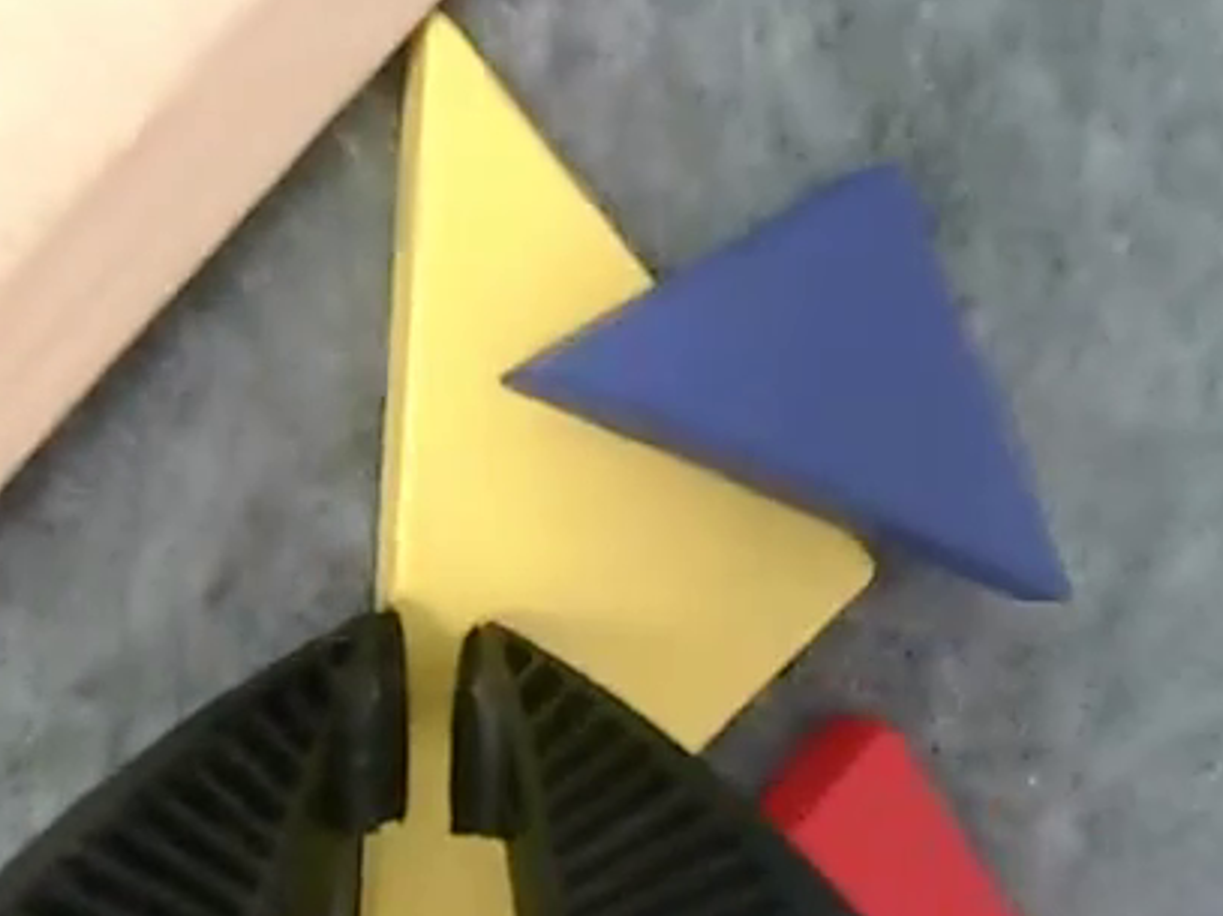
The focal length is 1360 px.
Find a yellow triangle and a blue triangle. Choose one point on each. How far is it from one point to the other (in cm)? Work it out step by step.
Yellow triangle: at (635, 563), depth ≈ 14.0 cm
Blue triangle: at (806, 367), depth ≈ 13.4 cm
Offset in the image plane ≈ 2.5 cm
Depth offset = 14.0 - 13.4 = 0.6 cm
Total distance = sqrt(offset in the image plane^2 + depth offset^2) = sqrt(2.5^2 + 0.6^2) = 2.6 cm
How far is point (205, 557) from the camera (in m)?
0.131
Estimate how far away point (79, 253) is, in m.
0.118
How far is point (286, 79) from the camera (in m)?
0.122
